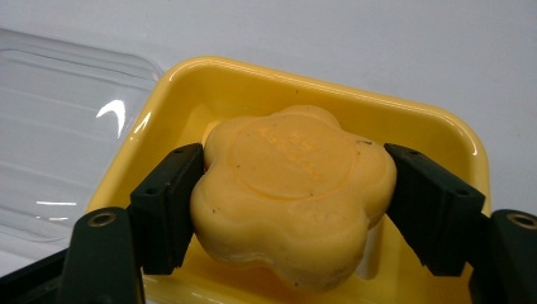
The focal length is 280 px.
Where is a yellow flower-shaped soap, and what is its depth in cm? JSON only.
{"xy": [291, 184], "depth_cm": 6.9}
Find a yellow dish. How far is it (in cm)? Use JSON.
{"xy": [317, 89], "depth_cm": 11.0}
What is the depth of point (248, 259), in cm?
7.0
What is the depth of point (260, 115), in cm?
12.8
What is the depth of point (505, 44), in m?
0.170
